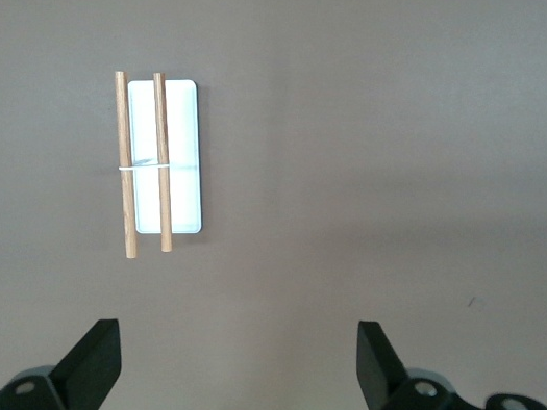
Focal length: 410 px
### What's the distance from my viewpoint to the surface at x=465, y=72?
0.614 meters

### Compared with the surface at x=312, y=39, is the surface at x=189, y=392 farther from the camera? (yes/no)
Yes

### Can you tell how far the surface at x=441, y=373 is from the camera?
0.696 meters

### So how far away from us is the surface at x=206, y=177 in this picture?
0.640 meters

### Quick one: depth of the surface at x=477, y=358?
0.691 meters

### Need depth of the surface at x=6, y=24 from the camera.
0.600 meters

